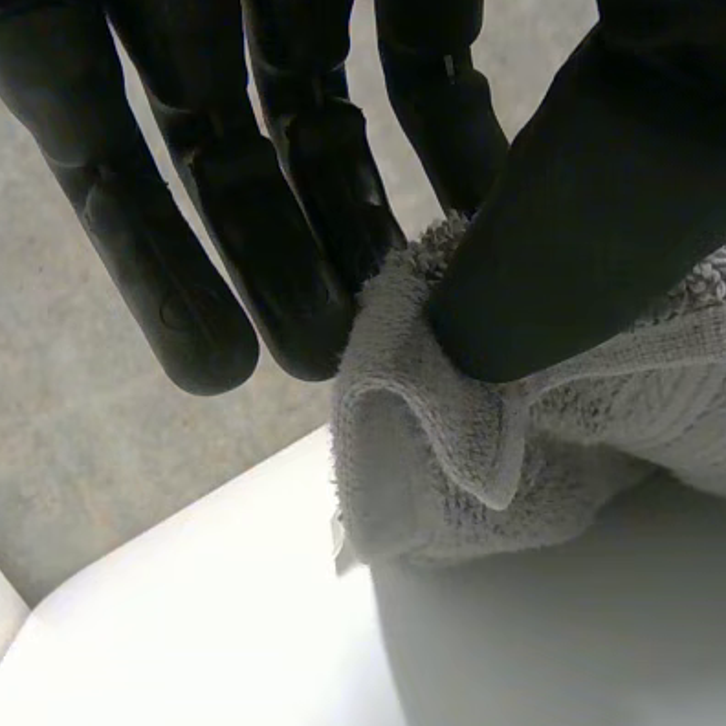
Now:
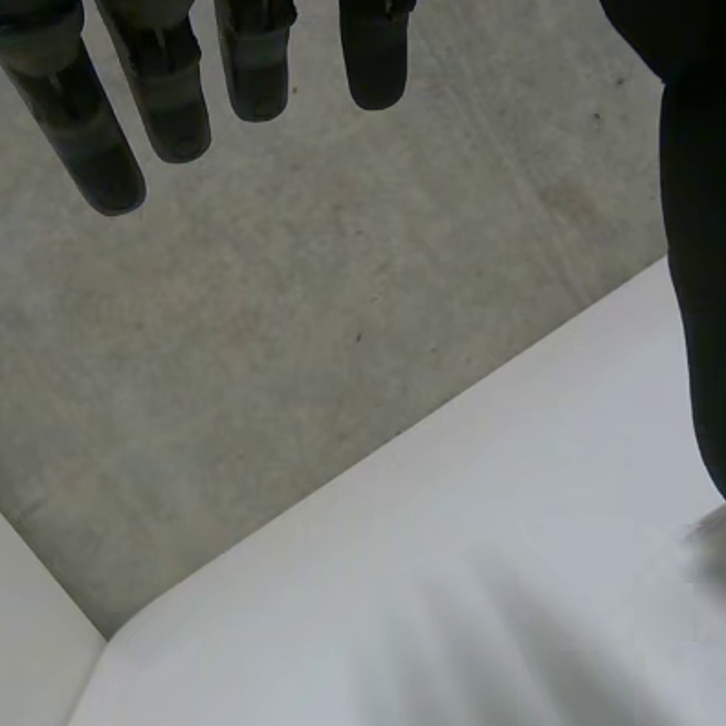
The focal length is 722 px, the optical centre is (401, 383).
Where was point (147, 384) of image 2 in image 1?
[89, 340]
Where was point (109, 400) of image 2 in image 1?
[47, 355]
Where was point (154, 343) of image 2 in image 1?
[100, 298]
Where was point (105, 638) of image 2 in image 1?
[29, 607]
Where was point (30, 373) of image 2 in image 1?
out of view
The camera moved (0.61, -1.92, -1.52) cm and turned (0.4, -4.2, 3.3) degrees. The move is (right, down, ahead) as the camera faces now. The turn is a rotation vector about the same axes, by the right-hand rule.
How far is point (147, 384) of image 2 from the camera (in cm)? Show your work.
Match in image 1: (89, 340)
Lens distortion: small
Corrected for the turn = (89, 340) rotated by (-0.4, 4.2, -3.3) degrees = (148, 362)
Parallax in y = 362 - 384 = -22 px
Pixels from centre = 362 - 383 = -21 px
Depth = (focal length * move down - pixels from centre * move ahead) / parallax = (722 * (-1.92) - (-21) * (-1.52)) / (-22) = (-1386.24 - 31.92) / (-22) = -1418.16 / (-22) = 64.5 cm
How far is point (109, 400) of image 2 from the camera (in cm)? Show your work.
Match in image 1: (47, 355)
Lens distortion: small
Corrected for the turn = (47, 355) rotated by (-0.4, 4.2, -3.3) degrees = (110, 379)
Parallax in y = 379 - 400 = -21 px
Pixels from centre = 379 - 383 = -4 px
Depth = (focal length * move down - pixels from centre * move ahead) / parallax = (722 * (-1.92) - (-4) * (-1.52)) / (-21) = (-1386.24 - 6.08) / (-21) = -1392.32 / (-21) = 66.3 cm
